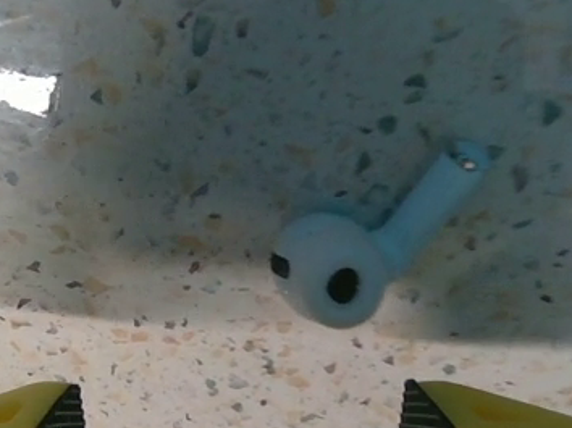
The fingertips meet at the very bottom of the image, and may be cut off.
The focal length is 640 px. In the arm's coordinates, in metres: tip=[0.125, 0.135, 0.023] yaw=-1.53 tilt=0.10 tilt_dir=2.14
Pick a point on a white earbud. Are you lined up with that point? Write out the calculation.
White earbud: pixel (346, 267)
Going straight down, the gripper lands at: (248, 338)
Gap right in the picture ~ 0.014 m
Gap up in the picture ~ 0.021 m
Picture right, in the arm's axes = (cos(yaw), sin(yaw)) = (cos(-1.53), sin(-1.53)) = (0.041, -0.999)
Picture up, in the arm's axes = (-sin(yaw), cos(yaw)) = (0.999, 0.041)
Move = gap right * picture right + gap up * picture up = 0.014 * (0.041, -0.999) + 0.021 * (0.999, 0.041) = (0.022, -0.013) m
New position = tip + move = (0.125, 0.135) + (0.022, -0.013) = (0.147, 0.122) m
Distance to move = sqrt(0.022**2 + (-0.013)**2) = 0.026 m
Lined up (within 0.02 m)? 0.026 >= 0.02, so no
